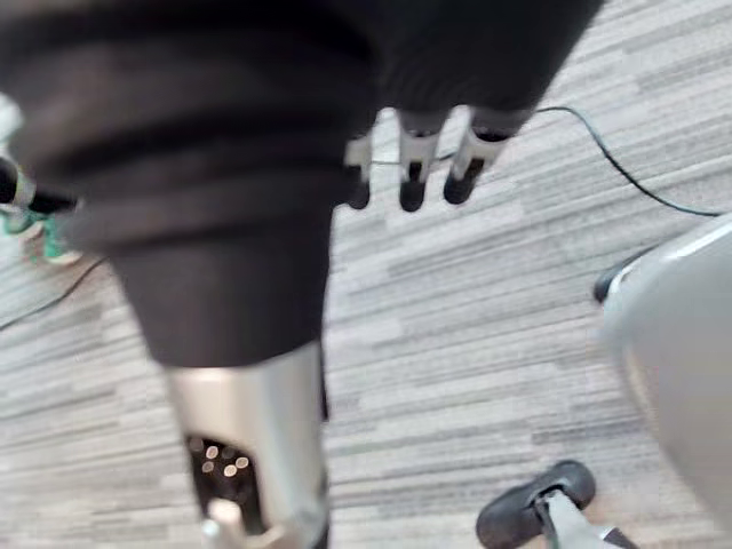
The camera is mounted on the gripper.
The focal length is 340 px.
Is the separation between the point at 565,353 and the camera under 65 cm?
Yep.

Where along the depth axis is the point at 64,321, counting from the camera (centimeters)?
Approximately 89.6 cm.

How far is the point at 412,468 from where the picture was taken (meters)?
Approximately 0.577 m.

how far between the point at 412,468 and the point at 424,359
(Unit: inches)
Approximately 7.1 in.

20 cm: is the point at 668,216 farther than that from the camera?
Yep.

